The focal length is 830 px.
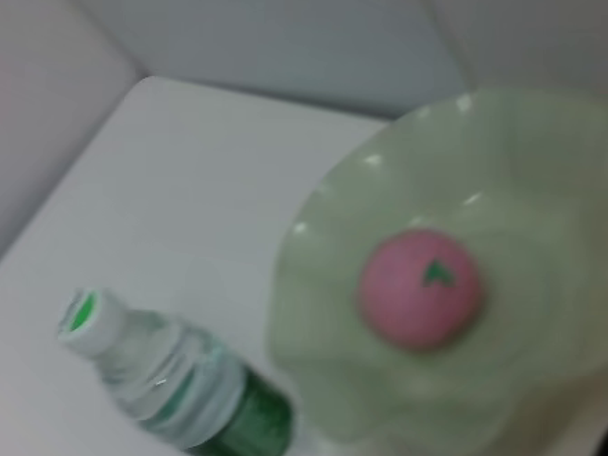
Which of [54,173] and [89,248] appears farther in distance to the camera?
[54,173]

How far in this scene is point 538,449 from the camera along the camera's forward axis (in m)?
0.422

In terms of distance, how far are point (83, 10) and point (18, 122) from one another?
4.72 inches

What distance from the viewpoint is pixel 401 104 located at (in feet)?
1.951

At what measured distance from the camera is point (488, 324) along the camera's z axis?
471 millimetres

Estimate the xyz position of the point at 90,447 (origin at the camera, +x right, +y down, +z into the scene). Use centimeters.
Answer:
(-15.2, 15.6, 58.4)

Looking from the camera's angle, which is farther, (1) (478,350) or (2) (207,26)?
(2) (207,26)

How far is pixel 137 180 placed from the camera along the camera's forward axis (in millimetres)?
741

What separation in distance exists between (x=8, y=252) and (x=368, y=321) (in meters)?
0.449

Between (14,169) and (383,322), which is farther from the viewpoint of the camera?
(14,169)

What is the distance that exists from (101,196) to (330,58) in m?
0.275

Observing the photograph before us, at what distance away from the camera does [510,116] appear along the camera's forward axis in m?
0.489

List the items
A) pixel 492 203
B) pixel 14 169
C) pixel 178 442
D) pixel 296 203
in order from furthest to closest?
1. pixel 14 169
2. pixel 296 203
3. pixel 492 203
4. pixel 178 442

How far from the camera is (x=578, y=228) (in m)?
0.471

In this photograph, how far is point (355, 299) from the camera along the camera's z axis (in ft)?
1.671

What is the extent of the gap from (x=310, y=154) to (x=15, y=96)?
1.010 feet

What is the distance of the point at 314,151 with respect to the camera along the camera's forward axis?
0.637 metres

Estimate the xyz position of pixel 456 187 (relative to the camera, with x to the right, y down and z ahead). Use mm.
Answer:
(93, -25, 520)

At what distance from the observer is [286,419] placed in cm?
46.1

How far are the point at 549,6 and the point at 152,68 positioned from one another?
1.580 feet

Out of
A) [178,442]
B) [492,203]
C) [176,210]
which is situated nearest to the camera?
[178,442]

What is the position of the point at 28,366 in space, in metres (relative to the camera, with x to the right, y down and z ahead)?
(-0.225, 0.113, 0.673)

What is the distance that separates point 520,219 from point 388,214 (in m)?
0.079
